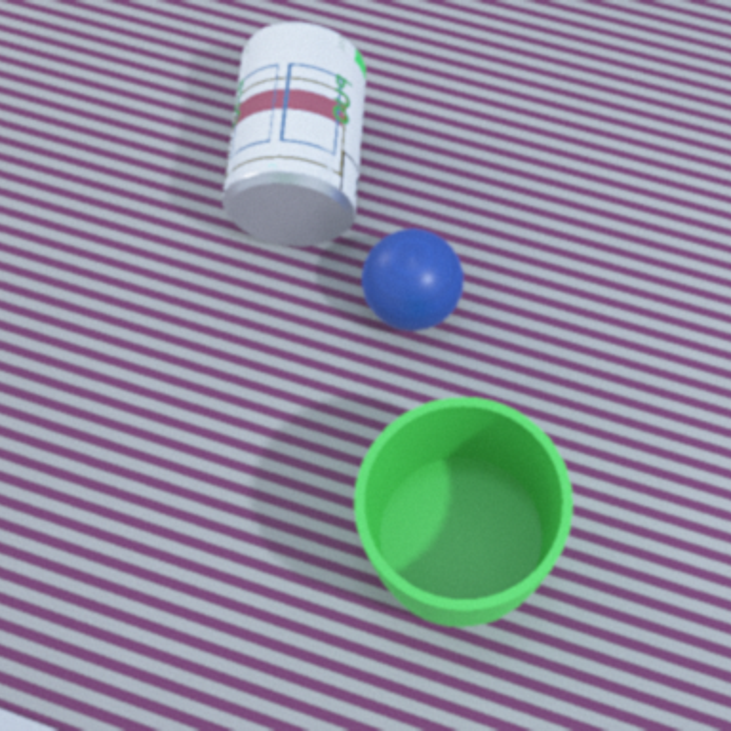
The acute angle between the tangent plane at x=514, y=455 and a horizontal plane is 87°.
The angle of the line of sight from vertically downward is 24°.
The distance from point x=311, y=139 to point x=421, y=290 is 4.0 in.
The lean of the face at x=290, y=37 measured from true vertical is 86°.
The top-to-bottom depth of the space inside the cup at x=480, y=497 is 2.8 in.
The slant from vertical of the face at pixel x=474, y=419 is 1°.
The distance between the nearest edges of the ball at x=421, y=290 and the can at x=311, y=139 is 0.9 in.
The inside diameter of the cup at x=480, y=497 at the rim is 3.5 in.
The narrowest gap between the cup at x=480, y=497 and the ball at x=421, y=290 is 2.5 in.
